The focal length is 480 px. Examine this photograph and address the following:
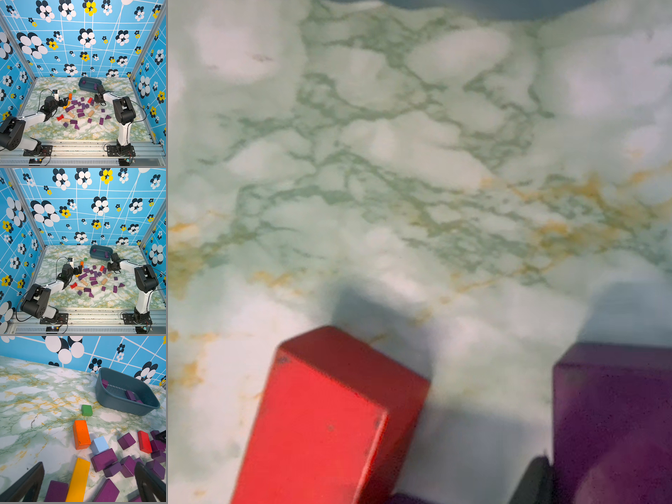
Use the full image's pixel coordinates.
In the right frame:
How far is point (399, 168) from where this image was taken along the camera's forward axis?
0.121 metres

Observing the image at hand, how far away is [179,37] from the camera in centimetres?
15.3

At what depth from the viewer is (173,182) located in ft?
0.520

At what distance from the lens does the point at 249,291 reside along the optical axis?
0.487ft

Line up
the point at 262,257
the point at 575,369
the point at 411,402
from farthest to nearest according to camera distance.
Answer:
the point at 262,257 > the point at 411,402 > the point at 575,369

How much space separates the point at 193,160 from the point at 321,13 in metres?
0.051

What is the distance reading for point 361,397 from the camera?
0.113 meters

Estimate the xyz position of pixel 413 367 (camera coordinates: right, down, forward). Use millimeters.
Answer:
(0, 25, 125)

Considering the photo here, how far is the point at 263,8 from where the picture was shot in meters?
0.137

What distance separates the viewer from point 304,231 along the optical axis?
0.138m

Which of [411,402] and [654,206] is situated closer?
[654,206]

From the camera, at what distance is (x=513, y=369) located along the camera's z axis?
0.363 feet

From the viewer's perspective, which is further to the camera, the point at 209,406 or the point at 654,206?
the point at 209,406

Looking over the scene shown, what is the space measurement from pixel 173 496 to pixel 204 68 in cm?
10.7

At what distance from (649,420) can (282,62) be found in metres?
0.116

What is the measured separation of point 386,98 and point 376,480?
80mm

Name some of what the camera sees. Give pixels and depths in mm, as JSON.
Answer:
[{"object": "purple bar", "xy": [627, 409], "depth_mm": 81}, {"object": "red block", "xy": [317, 461], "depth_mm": 121}]

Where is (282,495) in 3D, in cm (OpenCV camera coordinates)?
(-2.6, 4.9, 12.7)
